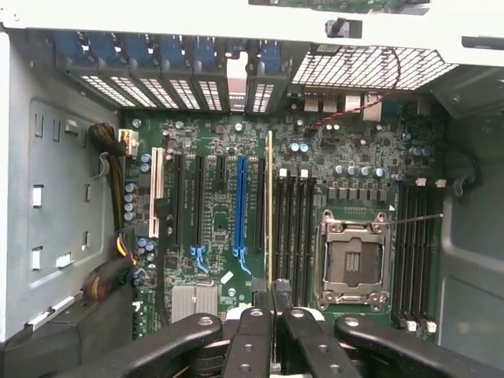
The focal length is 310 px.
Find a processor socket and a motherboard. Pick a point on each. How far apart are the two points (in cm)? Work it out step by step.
Processor socket: at (352, 256), depth: about 31.3 cm
Motherboard: at (350, 177), depth: about 31.3 cm
Offset across the image: about 8.0 cm
Depth offset = 31.3 - 31.3 = 0.0 cm
Straight-line distance = sqrt(offset across the image^2 + depth offset^2) = sqrt(8.0^2 + 0.0^2) = 8.0 cm
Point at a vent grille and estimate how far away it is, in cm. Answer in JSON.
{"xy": [354, 66], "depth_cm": 22.8}
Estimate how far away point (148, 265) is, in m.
0.309
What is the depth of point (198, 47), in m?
0.187
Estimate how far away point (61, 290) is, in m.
0.215
